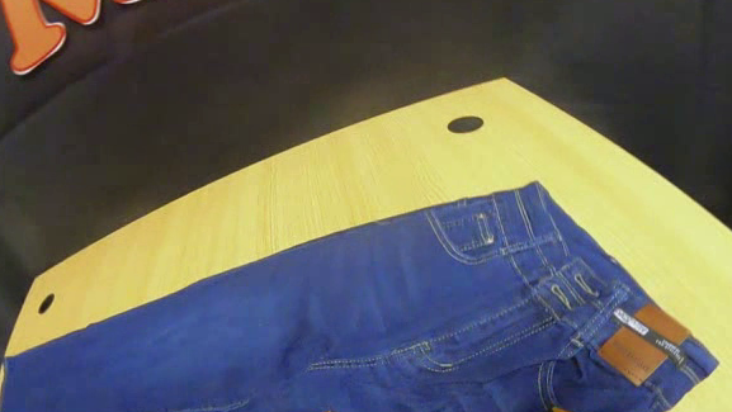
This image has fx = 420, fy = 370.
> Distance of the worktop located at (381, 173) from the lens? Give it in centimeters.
50.8 centimeters
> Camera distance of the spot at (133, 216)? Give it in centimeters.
64.8 centimeters
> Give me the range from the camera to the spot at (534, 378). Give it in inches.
8.5 inches
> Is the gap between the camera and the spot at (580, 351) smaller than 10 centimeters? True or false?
false
